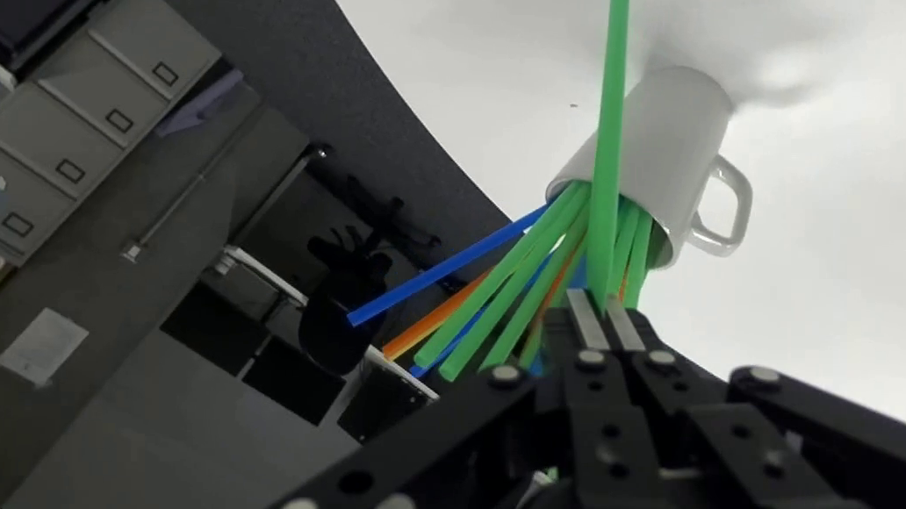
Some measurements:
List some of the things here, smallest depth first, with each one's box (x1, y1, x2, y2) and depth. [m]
1. white mug: [546, 67, 752, 268]; 0.352 m
2. black office chair: [298, 237, 393, 376]; 3.110 m

